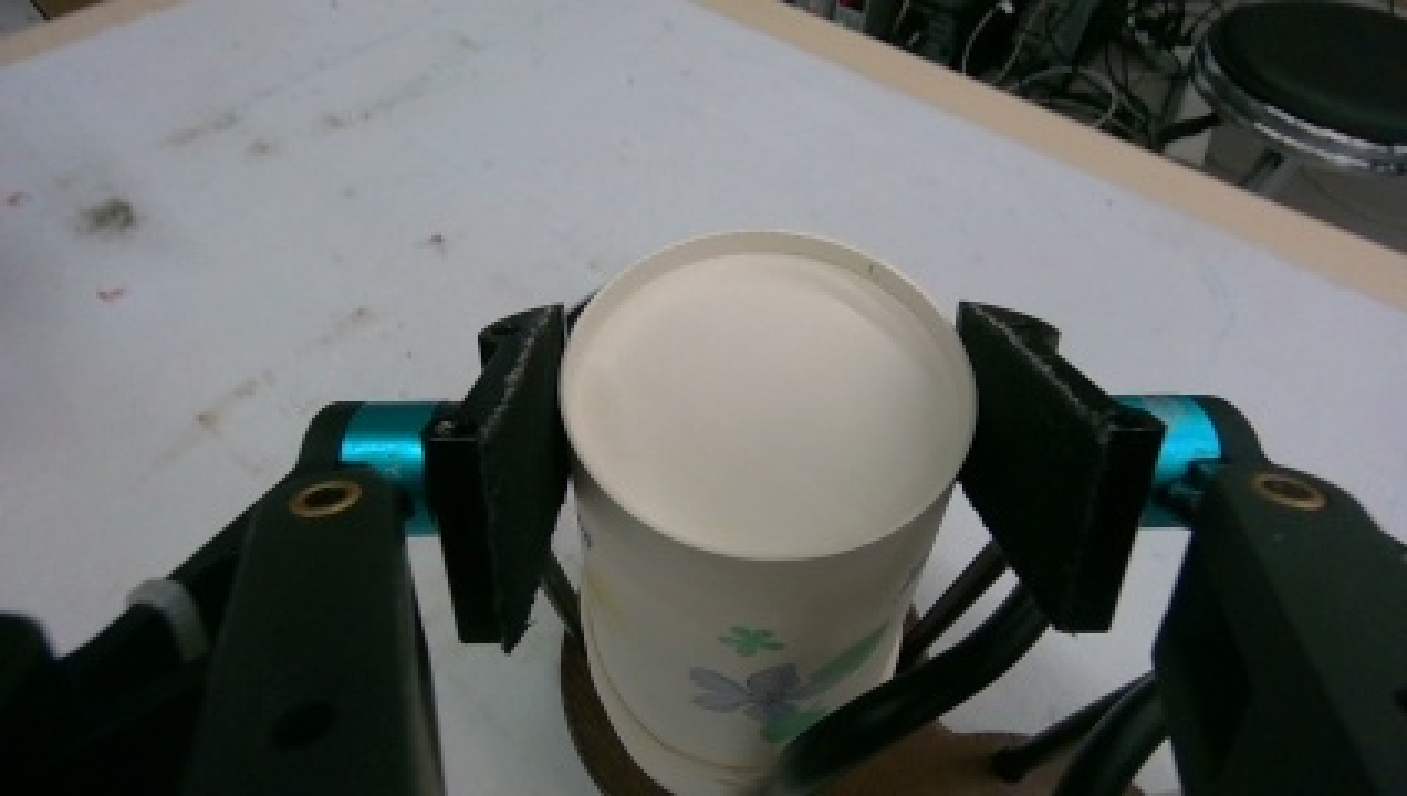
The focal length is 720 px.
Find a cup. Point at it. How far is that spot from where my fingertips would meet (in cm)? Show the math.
Where the fingertips would meet: pixel (759, 439), depth ≈ 11.2 cm
Cup: pixel (768, 393), depth ≈ 9.9 cm
Forward = object depth - fingertip depth = 9.9 - 11.2 = -1.3 cm
Right of the fingertips ≈ 0.0 cm
Down from the fingertips ≈ -0.7 cm
Total distance = sqrt(forward^2 + right^2 + down^2) = sqrt((-1.3)^2 + 0.0^2 + (-0.7)^2) = 1.5 cm
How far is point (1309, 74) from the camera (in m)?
0.805
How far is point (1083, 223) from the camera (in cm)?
34.0
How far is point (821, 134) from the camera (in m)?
0.382
